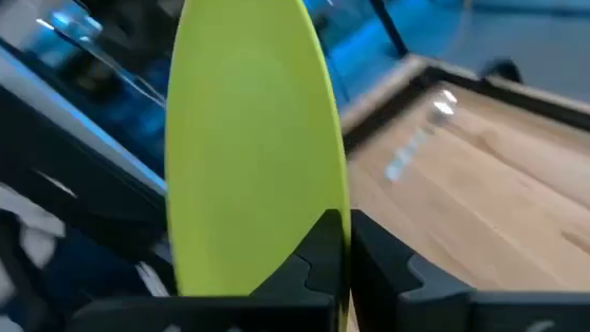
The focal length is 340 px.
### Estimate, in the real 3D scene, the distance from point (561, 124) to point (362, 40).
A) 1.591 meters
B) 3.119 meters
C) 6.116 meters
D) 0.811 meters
B)

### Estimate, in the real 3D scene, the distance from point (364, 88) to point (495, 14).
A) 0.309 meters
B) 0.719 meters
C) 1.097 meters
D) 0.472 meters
C)

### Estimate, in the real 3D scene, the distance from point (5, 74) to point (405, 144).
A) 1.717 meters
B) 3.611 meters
B)

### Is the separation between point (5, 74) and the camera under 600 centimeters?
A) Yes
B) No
A)

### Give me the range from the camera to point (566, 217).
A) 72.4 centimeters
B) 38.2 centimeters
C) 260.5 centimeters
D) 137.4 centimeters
B)

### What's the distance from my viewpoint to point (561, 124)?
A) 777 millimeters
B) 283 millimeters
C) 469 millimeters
C)

